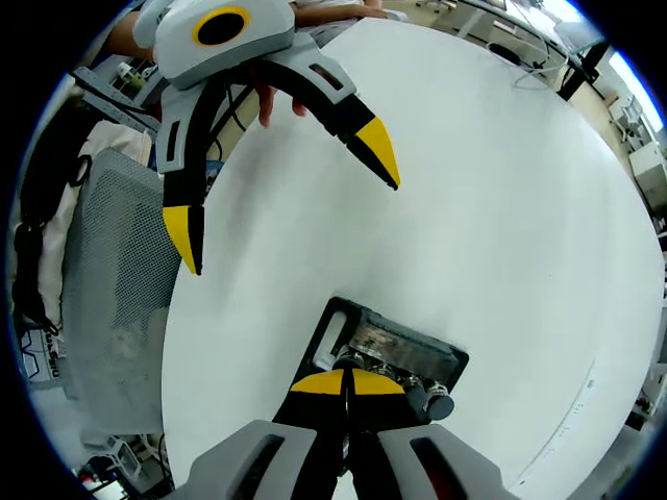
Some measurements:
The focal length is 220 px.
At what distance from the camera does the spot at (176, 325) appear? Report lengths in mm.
Its depth is about 214 millimeters.
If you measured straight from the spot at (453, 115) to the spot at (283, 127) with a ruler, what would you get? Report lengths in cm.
Just about 20.1 centimeters.
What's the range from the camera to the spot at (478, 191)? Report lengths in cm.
It's roughly 18.3 centimeters from the lens.
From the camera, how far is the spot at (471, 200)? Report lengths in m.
Around 0.184 meters.
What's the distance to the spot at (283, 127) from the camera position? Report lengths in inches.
The spot at (283, 127) sits about 8.5 inches away.
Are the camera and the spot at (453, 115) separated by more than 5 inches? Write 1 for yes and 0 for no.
1
